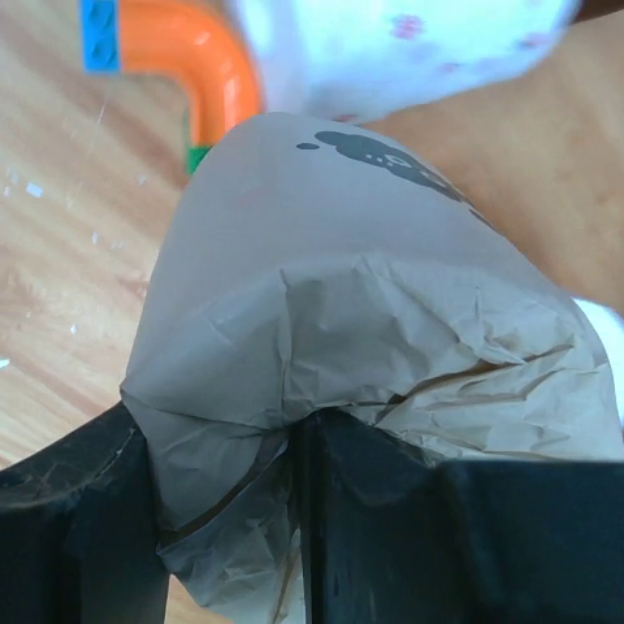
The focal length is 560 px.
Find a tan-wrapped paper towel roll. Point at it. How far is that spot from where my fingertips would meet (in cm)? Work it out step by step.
Where the fingertips would meet: pixel (239, 376), depth ~ 14.9 cm
Tan-wrapped paper towel roll: pixel (346, 298), depth ~ 9.5 cm
Ahead = object depth - fingertip depth = 9.5 - 14.9 = -5.4 cm
Right of the fingertips ~ 2.0 cm
Down from the fingertips ~ -2.0 cm
Total distance = sqrt(ahead**2 + right**2 + down**2) = sqrt((-5.4)**2 + 2.0**2 + (-2.0)**2) = 6.1 cm
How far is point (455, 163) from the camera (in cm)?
34.0
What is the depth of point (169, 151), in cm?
29.5
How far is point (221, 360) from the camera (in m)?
0.094
